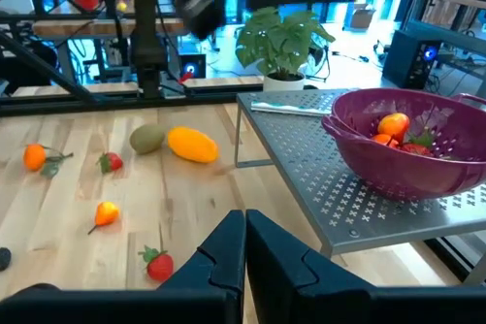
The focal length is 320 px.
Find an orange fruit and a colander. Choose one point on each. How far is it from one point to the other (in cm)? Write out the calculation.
Orange fruit: pixel (35, 151), depth ~ 54.1 cm
Colander: pixel (477, 145), depth ~ 29.1 cm
Offset in the image plane ~ 55.7 cm
Depth offset = 54.1 - 29.1 = 25.0 cm
Distance = sqrt(offset in the image plane**2 + depth offset**2) = sqrt(55.7**2 + 25.0**2) = 61.1 cm
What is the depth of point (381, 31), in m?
4.602
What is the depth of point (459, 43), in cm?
278.4
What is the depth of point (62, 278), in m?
0.378
